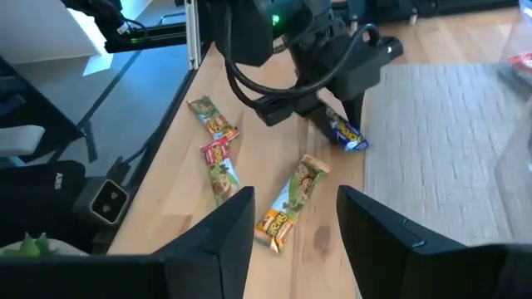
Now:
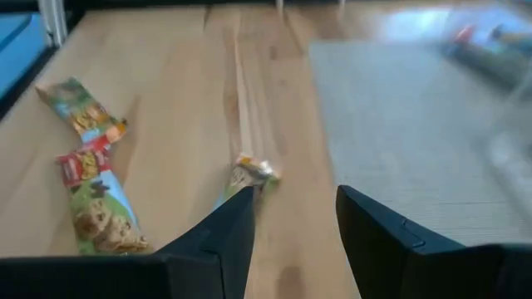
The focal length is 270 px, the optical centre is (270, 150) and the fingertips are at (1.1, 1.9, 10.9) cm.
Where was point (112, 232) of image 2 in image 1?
[230, 193]
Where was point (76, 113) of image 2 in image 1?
[210, 121]
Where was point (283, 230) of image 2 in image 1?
[324, 204]
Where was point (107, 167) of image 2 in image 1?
[227, 156]
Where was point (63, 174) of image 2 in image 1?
[205, 158]
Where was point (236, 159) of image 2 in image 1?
[301, 158]
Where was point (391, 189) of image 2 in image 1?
[405, 190]
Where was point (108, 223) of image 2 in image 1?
[228, 188]
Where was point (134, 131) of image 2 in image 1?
[241, 135]
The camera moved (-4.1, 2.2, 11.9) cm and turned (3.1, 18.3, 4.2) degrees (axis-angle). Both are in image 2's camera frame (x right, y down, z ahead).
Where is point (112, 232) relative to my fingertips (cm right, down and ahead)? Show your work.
Match in image 1: (230, 193)
Lens distortion: small
Corrected for the turn = (230, 193) rotated by (-3.1, -18.3, -4.2) degrees = (138, 220)
Disparity in x = 138 - 112 = 26 px
Pixels from centre = 138 - 270 = -132 px
Depth = (focal length * move right - pixels from centre * move ahead) / disparity = (270 * (-4.1) - (-132) * 11.9) / 26 = (-1107 - (-1570.8)) / 26 = 463.8 / 26 = 17.8 cm
Right of the camera ~ -10.6 cm
Down from the camera ~ 5.5 cm
Offset = (right, down, depth) - fingertips = (-10.6, 5.5, 17.8) - (1.1, 1.9, 10.9) = (-11.7, 3.6, 6.9) cm
Between the fingers? no
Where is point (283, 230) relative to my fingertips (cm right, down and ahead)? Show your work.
Match in image 1: (324, 204)
Lens distortion: small
Corrected for the turn = (324, 204) rotated by (-3.1, -18.3, -4.2) degrees = (241, 218)
Disparity in x = 241 - 283 = -42 px
Pixels from centre = 241 - 270 = -29 px
Depth = (focal length * move right - pixels from centre * move ahead) / disparity = (270 * (-4.1) - (-29) * 11.9) / (-42) = (-1107 - (-345.1)) / (-42) = -761.9 / (-42) = 18.1 cm
Right of the camera = (x - centre x) * depth / focal length = (283 - 270) * 18.1 / 270 = 0.9 cm
Down from the camera = (y - centre y) * depth / focal length = (230 - 150) * 18.1 / 270 = 5.4 cm
Offset = (right, down, depth) - fingertips = (0.9, 5.4, 18.1) - (1.1, 1.9, 10.9) = (-0.2, 3.5, 7.2) cm
Between the fingers? no
